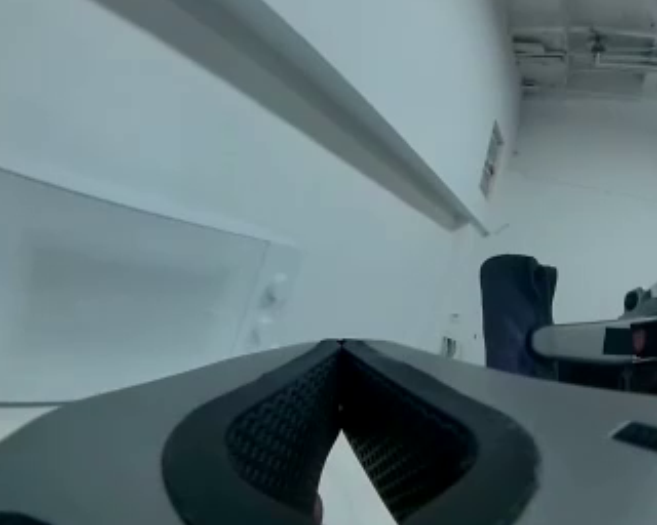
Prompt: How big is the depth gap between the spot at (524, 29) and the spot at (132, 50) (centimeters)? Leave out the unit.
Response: 120.5

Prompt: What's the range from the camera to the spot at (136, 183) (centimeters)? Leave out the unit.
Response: 62.1

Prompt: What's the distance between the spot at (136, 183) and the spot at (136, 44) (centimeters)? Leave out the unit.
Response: 31.1

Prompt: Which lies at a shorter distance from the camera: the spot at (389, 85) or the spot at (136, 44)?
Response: spot at (136, 44)

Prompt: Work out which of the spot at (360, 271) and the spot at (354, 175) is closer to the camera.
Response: spot at (354, 175)

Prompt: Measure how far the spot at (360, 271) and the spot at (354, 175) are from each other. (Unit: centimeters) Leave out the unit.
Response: 46.4

